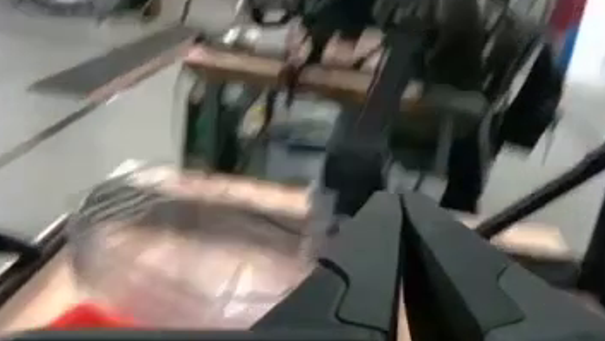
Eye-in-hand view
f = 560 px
- Looking at this photo, what's the depth of the point at (520,280)?
A: 27.9 cm B: 13.7 cm C: 3.3 cm D: 6.8 cm
- D: 6.8 cm
- which is deeper the point at (376,237) or the point at (155,52)
A: the point at (376,237) B: the point at (155,52)
- B: the point at (155,52)
- Looking at this photo, what's the depth of the point at (161,41)?
A: 799.6 cm B: 516.1 cm C: 1238.9 cm
- B: 516.1 cm
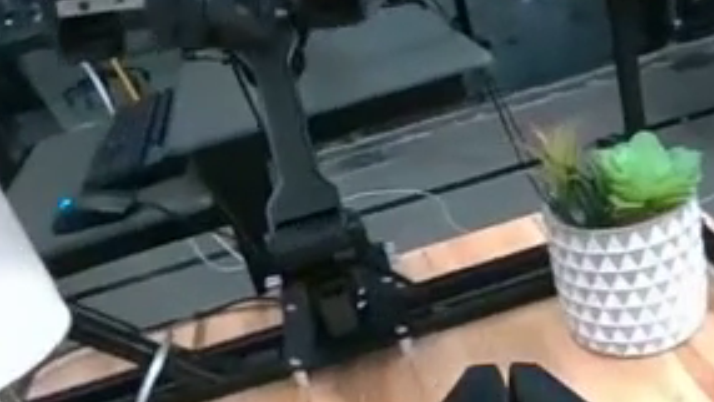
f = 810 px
- Looking at this photo, what's the depth of the point at (453,293)?
A: 85.7 cm B: 151.1 cm
- A: 85.7 cm
- which is deeper the point at (687,26) or the point at (230,83)
A: the point at (687,26) B: the point at (230,83)
- A: the point at (687,26)
- Looking at this photo, what's the depth of the point at (510,173)?
A: 335.2 cm B: 679.0 cm C: 1375.5 cm
- A: 335.2 cm
